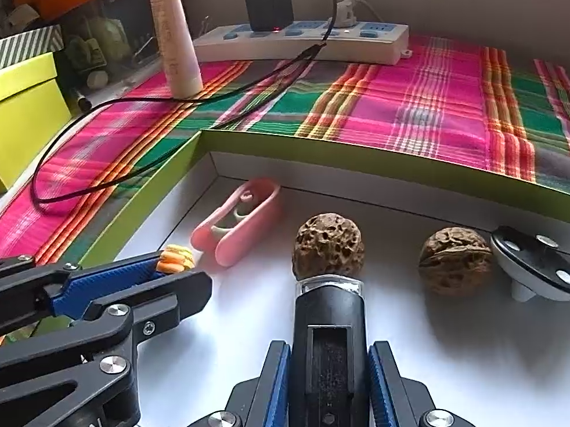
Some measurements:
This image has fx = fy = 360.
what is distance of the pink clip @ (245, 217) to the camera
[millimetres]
165 millimetres
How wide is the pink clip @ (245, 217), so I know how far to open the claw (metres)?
0.024 metres
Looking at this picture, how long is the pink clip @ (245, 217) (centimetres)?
4.6 centimetres
